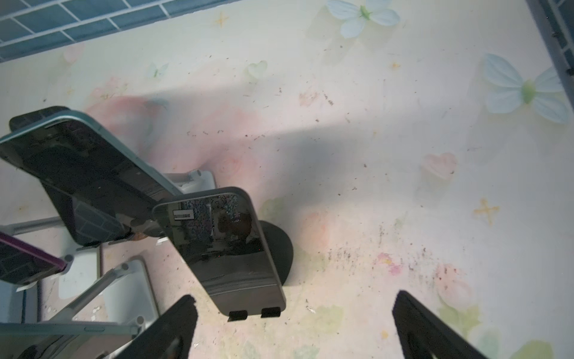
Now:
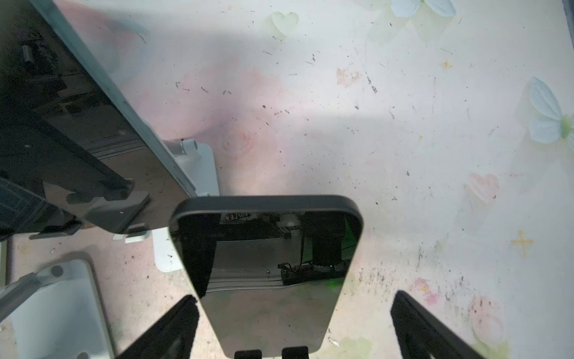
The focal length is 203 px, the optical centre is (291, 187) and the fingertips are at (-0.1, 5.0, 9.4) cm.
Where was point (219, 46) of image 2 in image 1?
[213, 100]
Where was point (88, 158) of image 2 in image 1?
[139, 193]
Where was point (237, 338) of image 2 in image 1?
[230, 302]
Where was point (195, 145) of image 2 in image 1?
[199, 173]
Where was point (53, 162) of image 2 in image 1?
[120, 199]
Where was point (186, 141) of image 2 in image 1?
[192, 172]
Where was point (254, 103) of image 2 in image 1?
[239, 135]
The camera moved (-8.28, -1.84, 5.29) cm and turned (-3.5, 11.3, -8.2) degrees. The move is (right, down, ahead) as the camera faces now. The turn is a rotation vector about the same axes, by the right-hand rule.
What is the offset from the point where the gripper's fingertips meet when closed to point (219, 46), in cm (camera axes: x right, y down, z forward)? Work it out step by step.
Match in image 1: (213, 100)
Lens distortion: small
With the camera's turn undone = (213, 100) rotated by (3.5, -11.3, 8.2) degrees = (176, 60)
Shift in x = 176 - 219 = -43 px
Pixels from centre = 176 - 291 = -115 px
Depth = (focal length * move right - pixels from centre * move ahead) / shift = (203 * (-8.28) - (-115) * 5.29) / (-43) = (-1680.84 - (-608.35)) / (-43) = -1072.49 / (-43) = 24.9 cm
Right of the camera: about -8.9 cm
Down from the camera: about -16.3 cm
Offset = (right, down, depth) - fingertips = (-8.9, -16.3, 24.9) - (-0.1, 5.0, 9.4) = (-8.8, -21.3, 15.5) cm
Between the fingers? no
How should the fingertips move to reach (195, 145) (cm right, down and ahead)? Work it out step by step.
Match in image 1: (199, 173)
Lens distortion: small
With the camera's turn undone = (199, 173) rotated by (3.5, -11.3, 8.2) degrees = (149, 140)
Shift in x = 149 - 195 = -46 px
Pixels from centre = 149 - 291 = -142 px
Depth = (focal length * move right - pixels from centre * move ahead) / shift = (203 * (-8.28) - (-142) * 5.29) / (-46) = (-1680.84 - (-751.18)) / (-46) = -929.66 / (-46) = 20.2 cm
Right of the camera: about -9.6 cm
Down from the camera: about -3.9 cm
Offset = (right, down, depth) - fingertips = (-9.6, -3.9, 20.2) - (-0.1, 5.0, 9.4) = (-9.5, -8.9, 10.8) cm
Between the fingers? no
